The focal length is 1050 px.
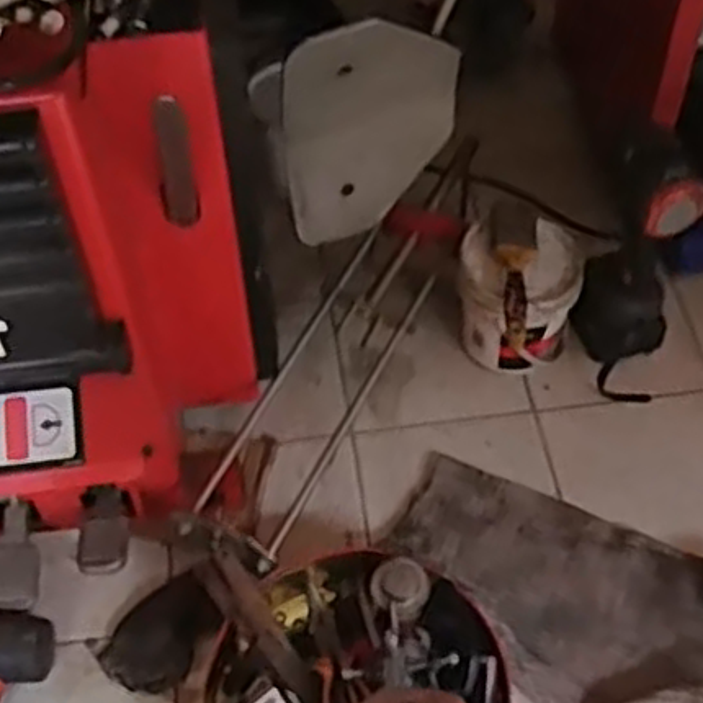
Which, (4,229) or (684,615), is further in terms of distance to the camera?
(684,615)

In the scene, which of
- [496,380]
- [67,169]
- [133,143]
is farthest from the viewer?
[496,380]

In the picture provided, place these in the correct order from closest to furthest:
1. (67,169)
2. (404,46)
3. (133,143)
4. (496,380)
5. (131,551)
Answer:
(67,169) < (133,143) < (404,46) < (131,551) < (496,380)

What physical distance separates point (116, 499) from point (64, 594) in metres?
0.102

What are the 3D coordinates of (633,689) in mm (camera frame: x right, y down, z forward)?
(246, 295, 901)

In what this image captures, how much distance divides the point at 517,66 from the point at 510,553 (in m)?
0.716

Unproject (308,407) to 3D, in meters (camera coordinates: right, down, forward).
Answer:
(-0.047, 0.061, 1.126)

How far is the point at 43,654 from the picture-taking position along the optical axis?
90.5cm

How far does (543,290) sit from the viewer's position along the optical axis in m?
1.063

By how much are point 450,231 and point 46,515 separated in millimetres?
510

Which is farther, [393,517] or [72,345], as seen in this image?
[393,517]

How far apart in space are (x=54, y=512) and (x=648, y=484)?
595 millimetres

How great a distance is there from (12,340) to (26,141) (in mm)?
180

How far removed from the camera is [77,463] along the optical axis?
820 mm

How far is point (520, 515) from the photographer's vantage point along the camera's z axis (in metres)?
1.006

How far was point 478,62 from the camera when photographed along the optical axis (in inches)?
56.78

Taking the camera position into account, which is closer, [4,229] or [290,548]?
[4,229]

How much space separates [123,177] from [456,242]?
1.426ft

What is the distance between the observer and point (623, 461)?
1088 mm

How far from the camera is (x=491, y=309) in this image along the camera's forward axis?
107.1cm

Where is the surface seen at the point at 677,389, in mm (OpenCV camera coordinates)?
(346, 42, 1121)

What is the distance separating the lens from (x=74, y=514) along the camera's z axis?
39.46 inches

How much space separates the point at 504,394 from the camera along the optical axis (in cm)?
113.0
